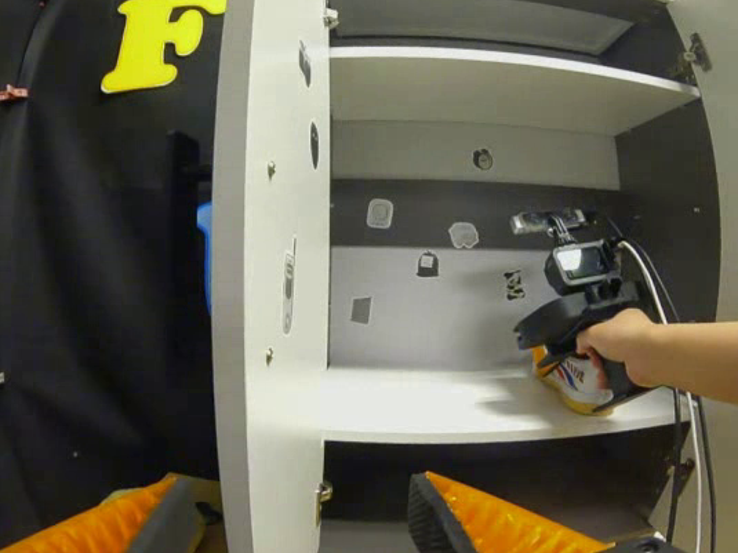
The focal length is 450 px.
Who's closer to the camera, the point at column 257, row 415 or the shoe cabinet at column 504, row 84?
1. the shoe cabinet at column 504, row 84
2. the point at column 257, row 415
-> 2. the point at column 257, row 415
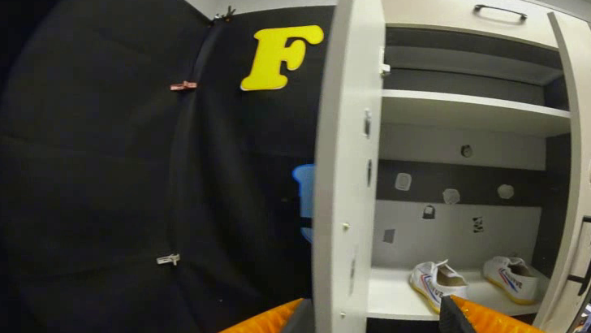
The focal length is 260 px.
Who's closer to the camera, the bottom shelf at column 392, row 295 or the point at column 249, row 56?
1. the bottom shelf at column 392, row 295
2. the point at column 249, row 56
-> 1. the bottom shelf at column 392, row 295
